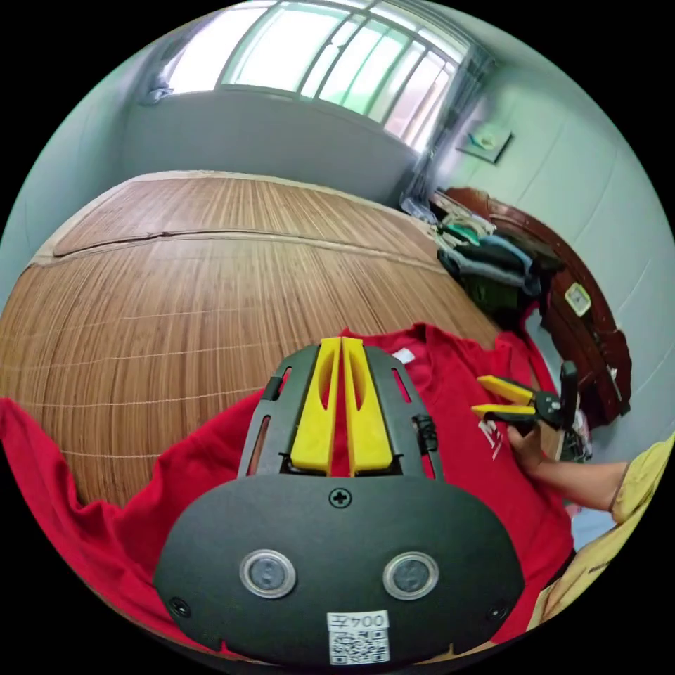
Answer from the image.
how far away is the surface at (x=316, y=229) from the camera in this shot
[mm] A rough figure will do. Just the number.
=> 508
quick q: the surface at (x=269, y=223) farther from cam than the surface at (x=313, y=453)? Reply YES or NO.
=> YES
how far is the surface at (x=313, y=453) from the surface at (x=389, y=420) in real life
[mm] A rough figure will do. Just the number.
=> 32
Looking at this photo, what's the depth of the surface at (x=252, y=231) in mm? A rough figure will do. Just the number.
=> 387
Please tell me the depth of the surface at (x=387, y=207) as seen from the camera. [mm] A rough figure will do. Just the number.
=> 1221
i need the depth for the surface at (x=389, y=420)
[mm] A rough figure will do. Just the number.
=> 74
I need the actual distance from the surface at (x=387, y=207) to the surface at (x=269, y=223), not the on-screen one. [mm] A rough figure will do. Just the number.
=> 1165
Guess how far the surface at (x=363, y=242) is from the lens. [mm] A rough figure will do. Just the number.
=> 565
